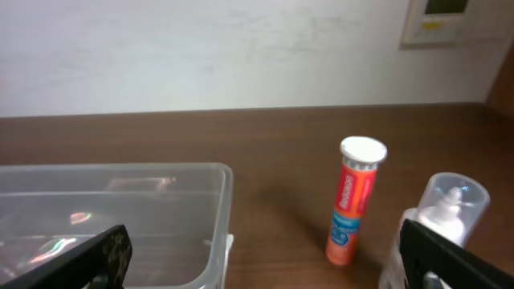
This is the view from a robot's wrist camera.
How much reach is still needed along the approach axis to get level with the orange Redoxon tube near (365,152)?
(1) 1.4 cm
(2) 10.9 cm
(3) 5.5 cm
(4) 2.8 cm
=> 2
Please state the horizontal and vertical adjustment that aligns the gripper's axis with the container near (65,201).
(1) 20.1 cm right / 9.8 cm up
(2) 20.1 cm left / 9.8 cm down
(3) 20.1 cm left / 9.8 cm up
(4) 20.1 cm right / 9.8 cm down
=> 2
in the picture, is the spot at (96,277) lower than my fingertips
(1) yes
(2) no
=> 1
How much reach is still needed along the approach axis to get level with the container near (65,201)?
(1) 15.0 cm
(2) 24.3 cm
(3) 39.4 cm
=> 1
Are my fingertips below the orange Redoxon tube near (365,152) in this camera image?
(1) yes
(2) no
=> 1
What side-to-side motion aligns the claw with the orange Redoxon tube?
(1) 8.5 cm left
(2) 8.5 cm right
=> 2
